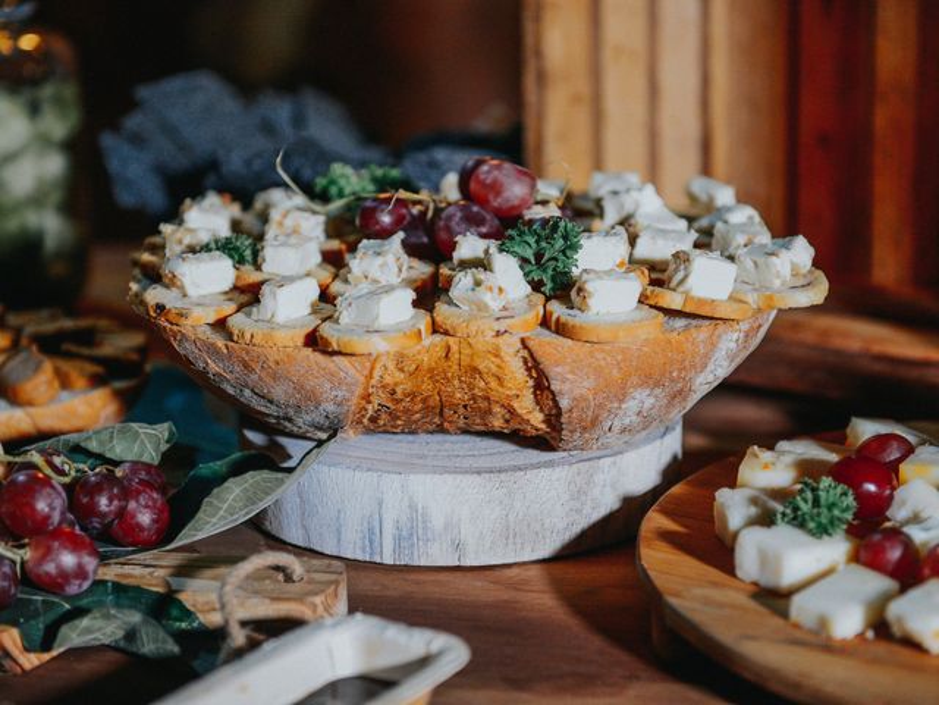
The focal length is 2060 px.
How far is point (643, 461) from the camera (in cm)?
96.1
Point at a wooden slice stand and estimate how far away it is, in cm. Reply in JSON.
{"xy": [464, 497], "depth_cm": 93.1}
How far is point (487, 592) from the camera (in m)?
0.927
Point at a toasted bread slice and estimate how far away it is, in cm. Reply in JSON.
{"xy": [600, 323], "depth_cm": 88.7}
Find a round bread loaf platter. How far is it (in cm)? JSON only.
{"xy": [459, 378], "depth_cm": 90.6}
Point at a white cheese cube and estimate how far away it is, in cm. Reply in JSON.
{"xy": [787, 557], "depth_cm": 82.9}
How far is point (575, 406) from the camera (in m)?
0.905
